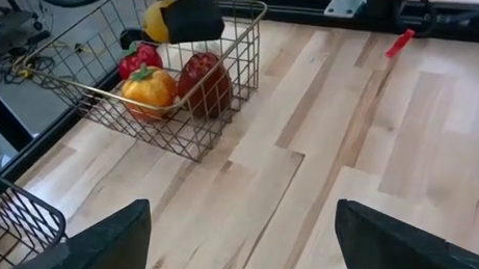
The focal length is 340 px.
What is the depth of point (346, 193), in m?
0.36
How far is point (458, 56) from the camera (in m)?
0.47
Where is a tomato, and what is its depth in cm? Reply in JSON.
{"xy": [140, 54], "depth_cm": 53.1}
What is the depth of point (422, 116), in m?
0.41
